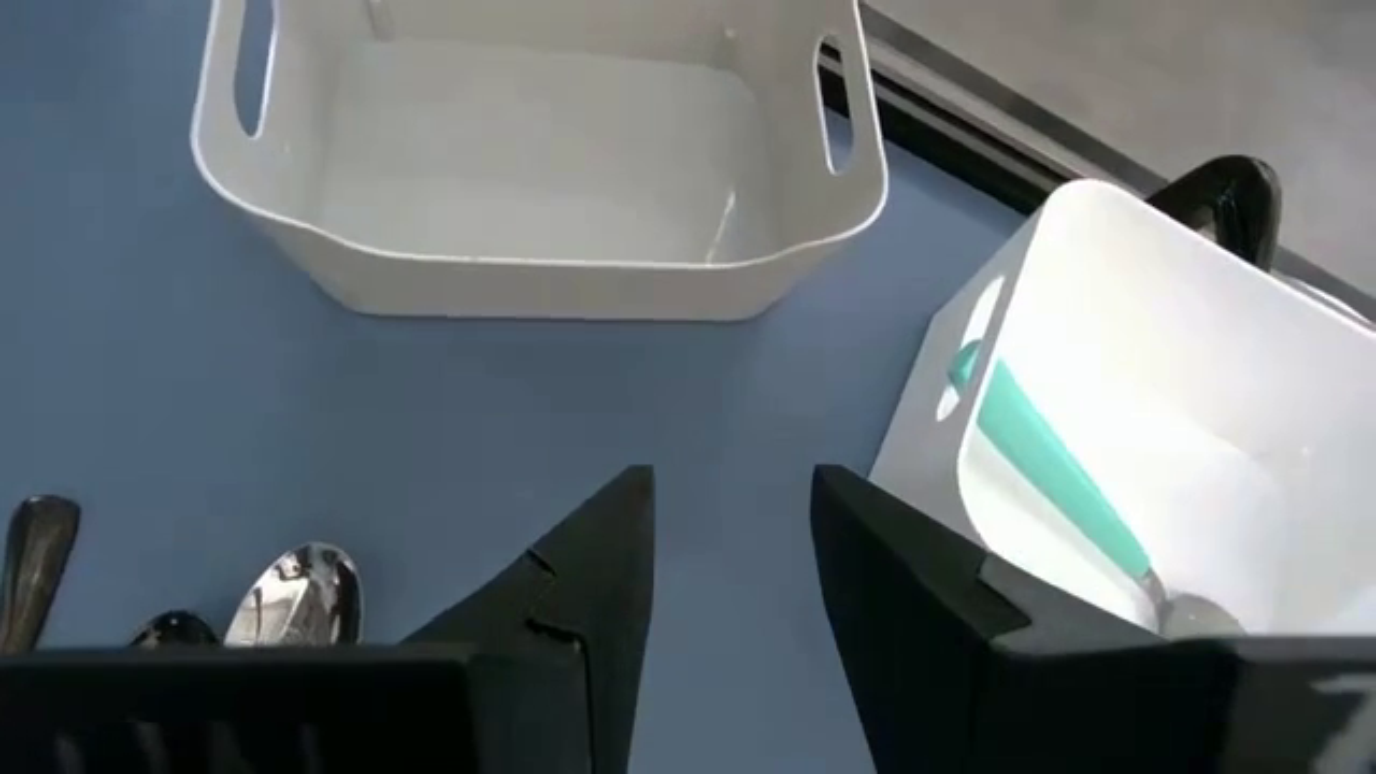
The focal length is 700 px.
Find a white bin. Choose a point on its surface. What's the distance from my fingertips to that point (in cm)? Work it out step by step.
Where the fingertips would meet: at (756, 503), depth: about 10.9 cm
White bin: at (519, 158), depth: about 28.3 cm
Ahead = object depth - fingertip depth = 28.3 - 10.9 = 17.4 cm
Right of the fingertips: about -7.9 cm
Down from the fingertips: about -11.0 cm
Straight-line distance = sqrt(ahead^2 + right^2 + down^2) = sqrt(17.4^2 + (-7.9)^2 + (-11.0)^2) = 22.0 cm
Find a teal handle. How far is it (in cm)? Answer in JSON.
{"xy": [1015, 426], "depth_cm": 23.9}
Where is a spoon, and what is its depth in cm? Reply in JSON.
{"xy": [304, 600], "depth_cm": 20.7}
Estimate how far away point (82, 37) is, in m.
0.27
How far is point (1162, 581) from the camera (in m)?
0.28
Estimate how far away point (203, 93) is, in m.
0.18
